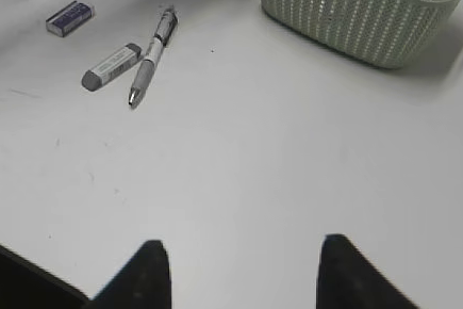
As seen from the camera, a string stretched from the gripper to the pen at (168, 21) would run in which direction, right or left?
Left
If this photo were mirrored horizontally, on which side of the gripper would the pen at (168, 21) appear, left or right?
Right
